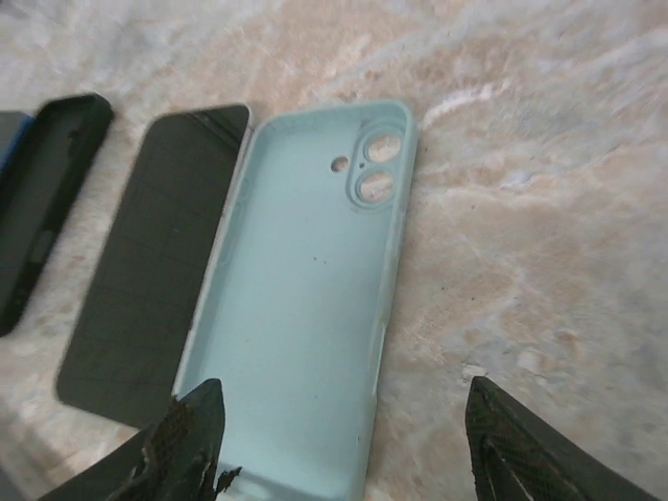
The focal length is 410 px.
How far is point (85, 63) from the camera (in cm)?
29.2
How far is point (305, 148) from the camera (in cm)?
18.1
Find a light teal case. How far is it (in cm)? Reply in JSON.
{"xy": [293, 312], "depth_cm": 15.4}
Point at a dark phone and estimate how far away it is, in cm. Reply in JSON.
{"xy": [119, 367], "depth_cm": 16.6}
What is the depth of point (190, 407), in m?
0.077
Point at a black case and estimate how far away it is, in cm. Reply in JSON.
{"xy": [52, 159], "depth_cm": 24.7}
